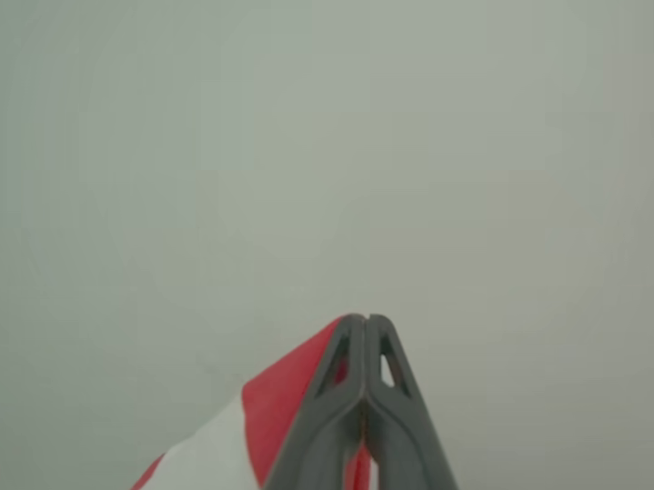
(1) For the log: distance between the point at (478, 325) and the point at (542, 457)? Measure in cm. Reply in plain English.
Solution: The distance from the point at (478, 325) to the point at (542, 457) is 21.8 centimetres.
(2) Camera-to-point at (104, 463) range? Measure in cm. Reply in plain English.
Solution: Seen from the camera, the point at (104, 463) lies at a depth of 59.7 centimetres.
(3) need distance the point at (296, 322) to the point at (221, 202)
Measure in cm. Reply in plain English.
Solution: Measured point to point, the point at (296, 322) and the point at (221, 202) are 16.5 centimetres apart.
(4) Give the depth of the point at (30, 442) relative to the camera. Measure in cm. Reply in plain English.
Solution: The depth at the point at (30, 442) is 60.0 centimetres.
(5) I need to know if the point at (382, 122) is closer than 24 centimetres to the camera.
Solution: No.
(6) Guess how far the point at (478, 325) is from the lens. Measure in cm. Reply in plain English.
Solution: The camera sees the point at (478, 325) at a depth of 52.1 centimetres.
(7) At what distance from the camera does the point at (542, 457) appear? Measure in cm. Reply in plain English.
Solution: From the viewpoint of this photo, the point at (542, 457) is 54.2 centimetres away.
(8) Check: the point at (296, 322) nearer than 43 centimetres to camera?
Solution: No.
